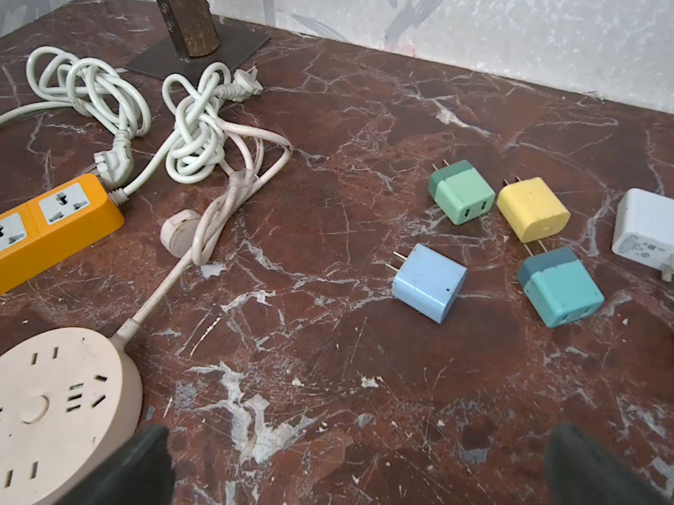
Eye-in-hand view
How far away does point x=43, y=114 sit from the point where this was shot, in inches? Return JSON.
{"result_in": 19.0}
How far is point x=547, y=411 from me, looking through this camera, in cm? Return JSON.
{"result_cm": 26.1}
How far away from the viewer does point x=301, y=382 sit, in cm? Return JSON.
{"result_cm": 28.4}
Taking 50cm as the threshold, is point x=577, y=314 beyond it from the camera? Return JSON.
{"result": false}
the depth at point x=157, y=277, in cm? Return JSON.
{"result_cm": 34.1}
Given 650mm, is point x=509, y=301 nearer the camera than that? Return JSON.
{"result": true}
